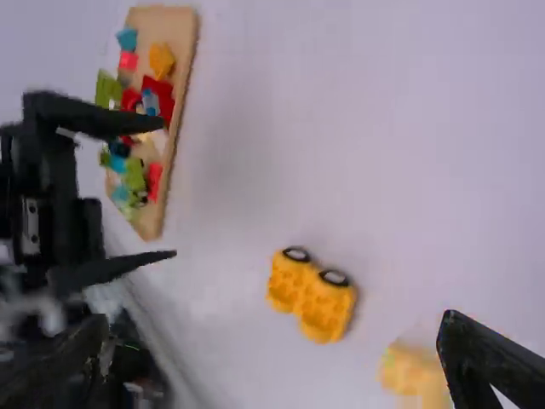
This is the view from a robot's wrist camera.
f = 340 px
Operator: 400 millimetres: is the small yellow block at pixel [412, 370] farther than that from the camera? (Y/N)
Robot: N
Operator: Depth of the spot at [227, 150] minus depth of the spot at [405, 83] in mm?
Robot: 171 millimetres
Operator: I want to know how far the spot at [299, 315] is from the camera. I need it in mm.
Robot: 312 millimetres
Operator: How far back from the lens is the spot at [187, 275] in mm?
Robot: 516 millimetres
Operator: depth of the spot at [519, 309]
I need it in mm.
Robot: 207 millimetres
Operator: need distance the small yellow block at pixel [412, 370] to the spot at [39, 222]
I need it in mm.
Robot: 281 millimetres
